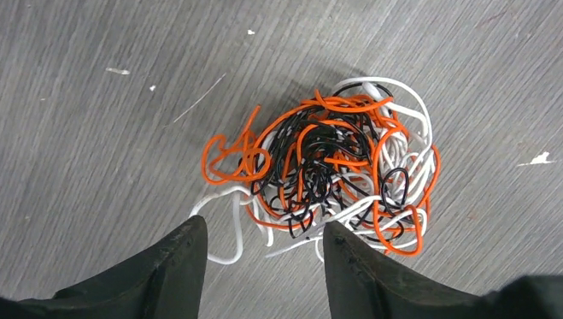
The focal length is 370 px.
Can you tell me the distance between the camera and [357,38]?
189 millimetres

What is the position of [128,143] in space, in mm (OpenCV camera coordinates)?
(-81, -9, 193)

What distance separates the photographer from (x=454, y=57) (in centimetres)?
19.9

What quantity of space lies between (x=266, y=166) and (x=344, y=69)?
0.216 ft

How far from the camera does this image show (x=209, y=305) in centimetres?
23.9

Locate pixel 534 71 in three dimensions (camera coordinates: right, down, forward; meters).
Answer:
(0.138, -0.048, 0.207)

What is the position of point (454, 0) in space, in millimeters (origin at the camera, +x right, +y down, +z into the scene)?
(85, -78, 188)

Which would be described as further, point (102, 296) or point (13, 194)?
point (13, 194)

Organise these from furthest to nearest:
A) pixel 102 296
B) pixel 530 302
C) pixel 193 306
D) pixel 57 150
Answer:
pixel 57 150
pixel 193 306
pixel 102 296
pixel 530 302

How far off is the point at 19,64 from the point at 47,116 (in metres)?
0.03

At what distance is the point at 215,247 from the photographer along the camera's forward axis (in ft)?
0.73

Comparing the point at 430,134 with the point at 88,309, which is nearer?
the point at 88,309

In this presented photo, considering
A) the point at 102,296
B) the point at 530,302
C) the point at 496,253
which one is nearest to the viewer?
the point at 530,302

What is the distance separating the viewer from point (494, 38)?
0.649ft

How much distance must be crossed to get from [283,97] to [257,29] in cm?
3.5

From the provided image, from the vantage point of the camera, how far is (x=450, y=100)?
207 mm

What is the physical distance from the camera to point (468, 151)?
0.22 m

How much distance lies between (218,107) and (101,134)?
0.206 ft

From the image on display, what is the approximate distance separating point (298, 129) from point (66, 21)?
0.387 ft

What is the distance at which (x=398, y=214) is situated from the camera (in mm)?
176

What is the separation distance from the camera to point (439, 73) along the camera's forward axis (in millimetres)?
201

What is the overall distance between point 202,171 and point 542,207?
0.716ft

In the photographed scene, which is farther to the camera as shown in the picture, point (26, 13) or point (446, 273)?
point (446, 273)
